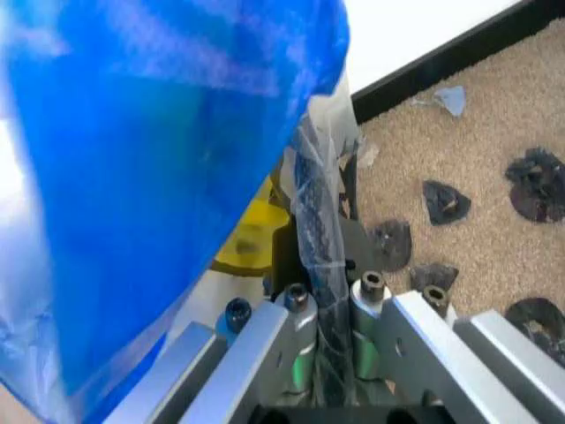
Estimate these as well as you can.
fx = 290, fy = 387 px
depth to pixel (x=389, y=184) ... 44 cm
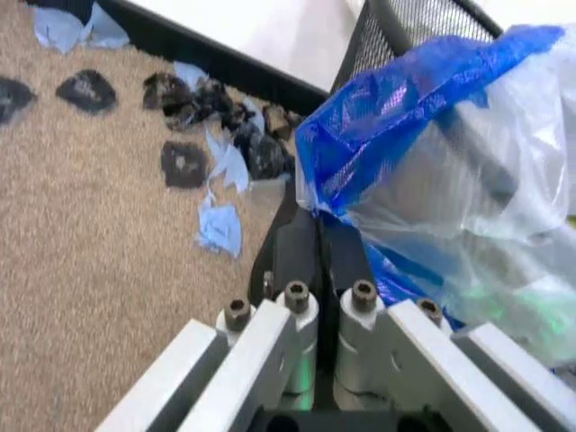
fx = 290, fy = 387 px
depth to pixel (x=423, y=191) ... 12 cm
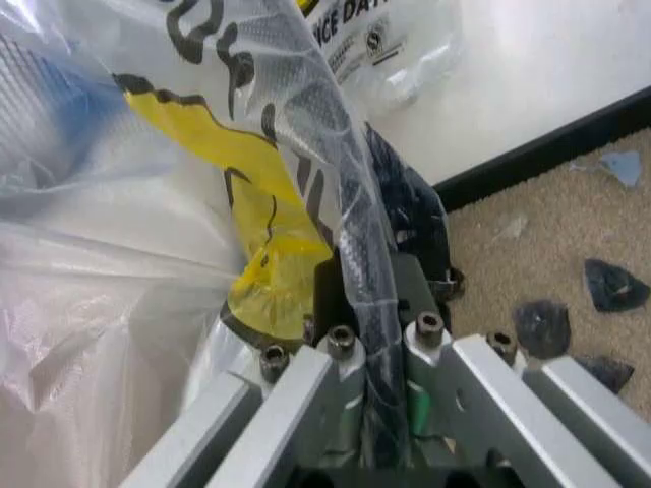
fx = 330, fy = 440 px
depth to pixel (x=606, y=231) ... 42 cm
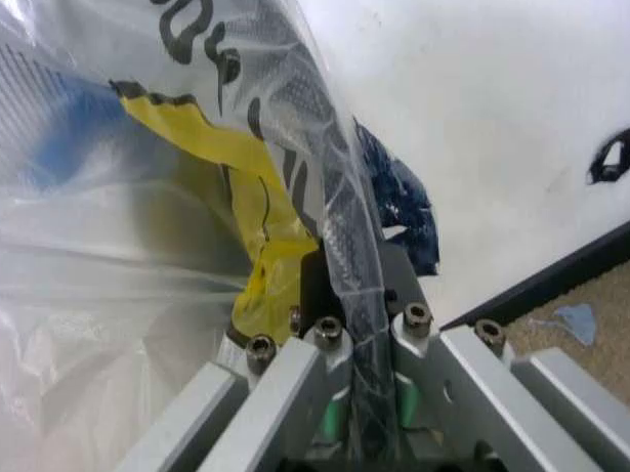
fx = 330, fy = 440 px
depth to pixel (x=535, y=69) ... 35 cm
